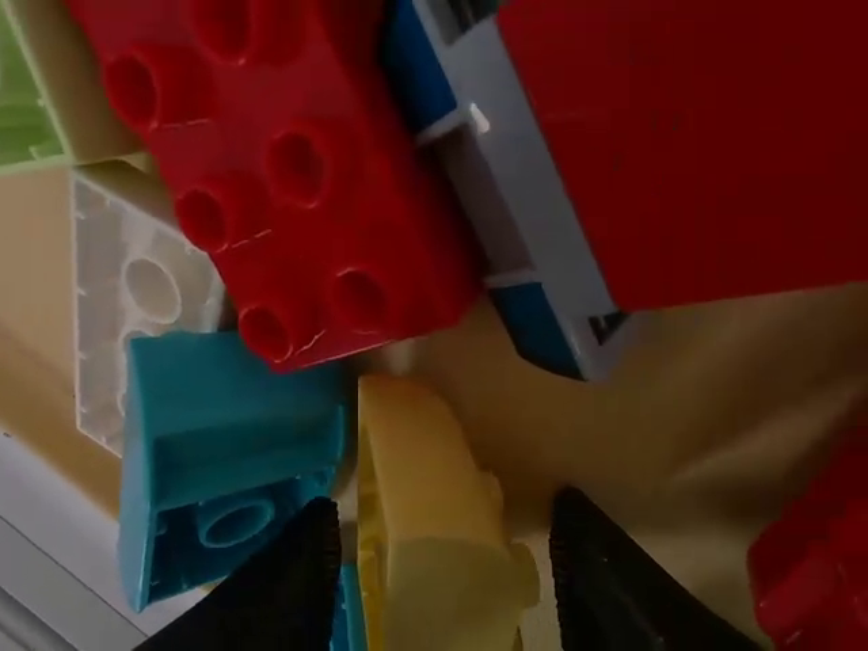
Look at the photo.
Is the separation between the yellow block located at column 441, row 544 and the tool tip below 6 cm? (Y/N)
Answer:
Y
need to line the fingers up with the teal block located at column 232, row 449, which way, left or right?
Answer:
Left
